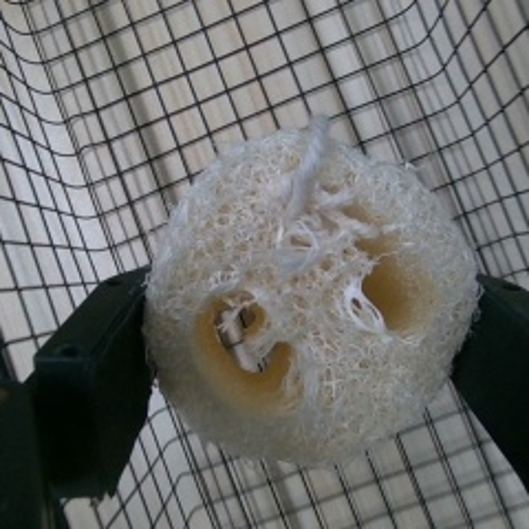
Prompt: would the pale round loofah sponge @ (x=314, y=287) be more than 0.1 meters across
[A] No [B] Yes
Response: [A] No

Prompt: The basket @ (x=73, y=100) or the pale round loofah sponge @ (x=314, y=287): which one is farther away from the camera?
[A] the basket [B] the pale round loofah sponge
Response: [A] the basket

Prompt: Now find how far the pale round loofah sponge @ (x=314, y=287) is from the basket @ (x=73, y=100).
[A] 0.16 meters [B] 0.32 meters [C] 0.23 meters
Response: [A] 0.16 meters

